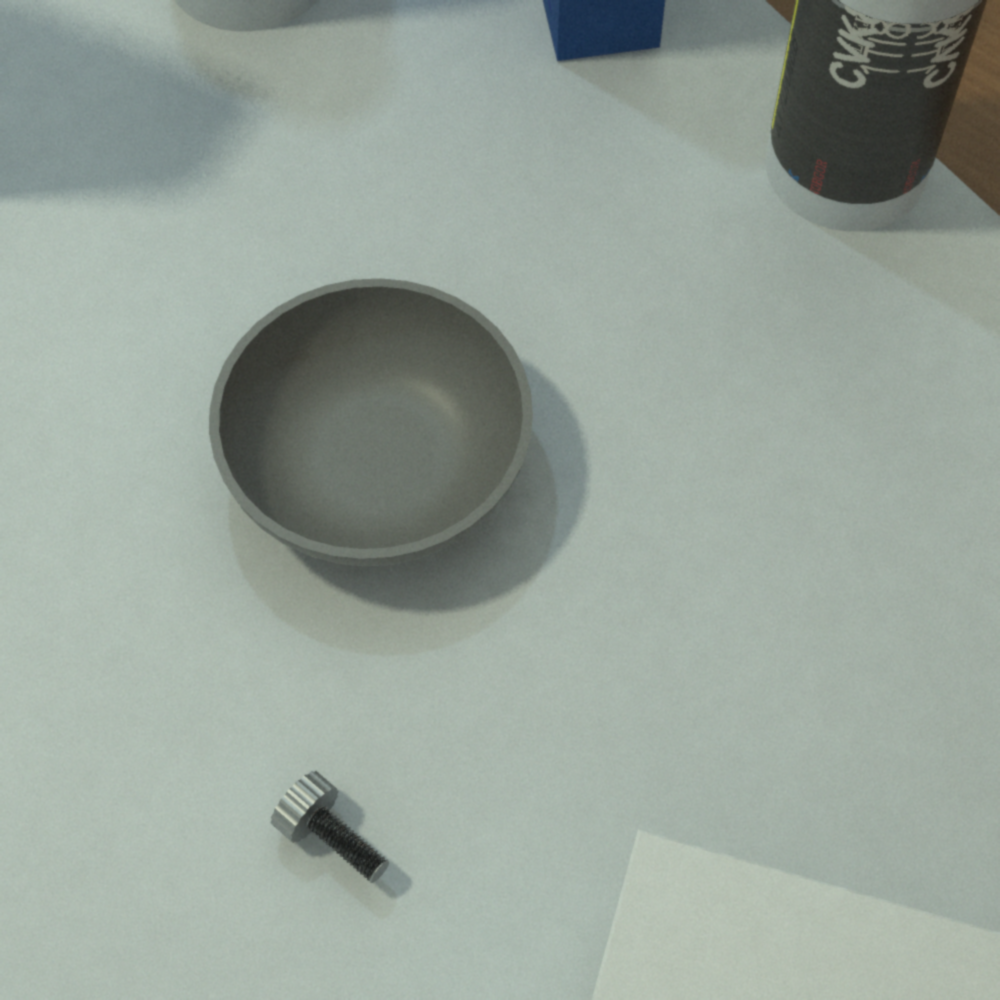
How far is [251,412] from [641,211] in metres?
0.151

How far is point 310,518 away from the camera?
0.562 meters

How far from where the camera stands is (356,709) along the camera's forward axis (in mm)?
540

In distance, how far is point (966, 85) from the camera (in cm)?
65.0

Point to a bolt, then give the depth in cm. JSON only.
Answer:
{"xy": [317, 818], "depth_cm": 51.1}

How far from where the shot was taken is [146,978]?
0.504m

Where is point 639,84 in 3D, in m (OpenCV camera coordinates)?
(0.049, -0.145, 0.647)

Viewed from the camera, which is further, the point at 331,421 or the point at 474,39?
the point at 474,39

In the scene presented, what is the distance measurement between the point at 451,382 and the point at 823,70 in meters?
0.147

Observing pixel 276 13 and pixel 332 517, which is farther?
pixel 276 13

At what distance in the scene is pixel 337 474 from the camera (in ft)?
1.874

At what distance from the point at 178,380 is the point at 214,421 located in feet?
0.158

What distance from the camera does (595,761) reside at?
20.95 inches

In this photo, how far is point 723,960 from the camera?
0.458 meters

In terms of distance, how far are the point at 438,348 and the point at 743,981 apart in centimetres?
22.2

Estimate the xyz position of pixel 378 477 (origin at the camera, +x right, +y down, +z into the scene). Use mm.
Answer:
(-37, -7, 571)

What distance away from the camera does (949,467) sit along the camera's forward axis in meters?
0.577
